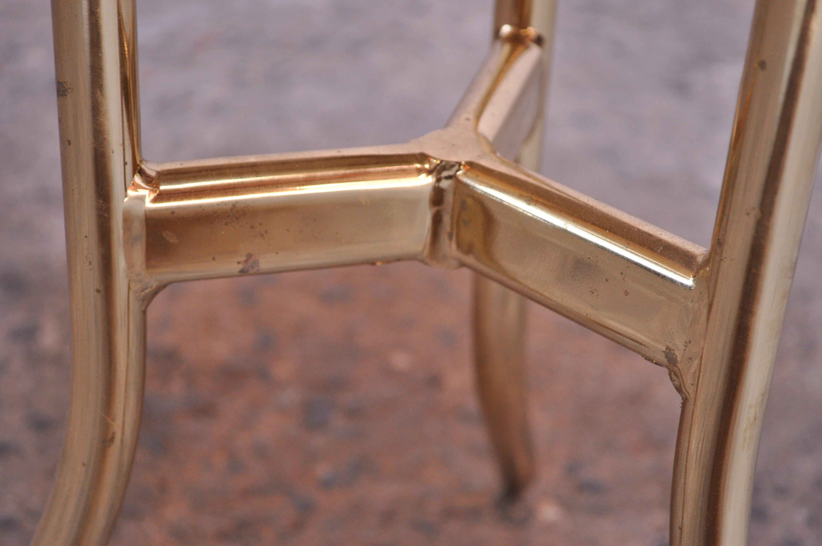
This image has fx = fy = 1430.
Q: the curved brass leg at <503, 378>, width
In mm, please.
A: The estimated width of the curved brass leg at <503, 378> is 17 millimeters.
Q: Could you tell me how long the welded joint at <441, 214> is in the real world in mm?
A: The span of the welded joint at <441, 214> along its longest direction is 25 millimeters.
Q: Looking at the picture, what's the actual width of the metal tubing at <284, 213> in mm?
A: The width of the metal tubing at <284, 213> is 26 millimeters.
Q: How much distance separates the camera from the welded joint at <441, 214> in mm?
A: The z-distance from the camera to the welded joint at <441, 214> is 332 millimeters.
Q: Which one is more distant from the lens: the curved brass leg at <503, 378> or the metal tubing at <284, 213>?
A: Out of the curved brass leg at <503, 378> and the metal tubing at <284, 213>, the one further from the camera is the curved brass leg.
